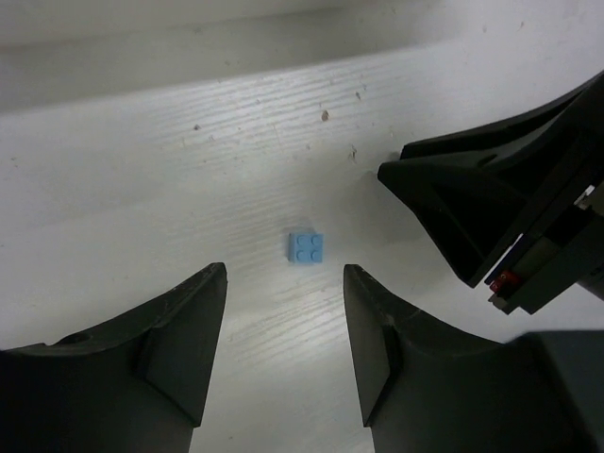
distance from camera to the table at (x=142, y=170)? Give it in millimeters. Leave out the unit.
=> 179
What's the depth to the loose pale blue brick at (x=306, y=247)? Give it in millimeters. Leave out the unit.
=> 198
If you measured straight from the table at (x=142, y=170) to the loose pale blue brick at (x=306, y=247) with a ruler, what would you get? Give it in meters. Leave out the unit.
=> 0.091
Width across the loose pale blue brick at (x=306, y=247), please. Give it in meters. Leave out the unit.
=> 0.019
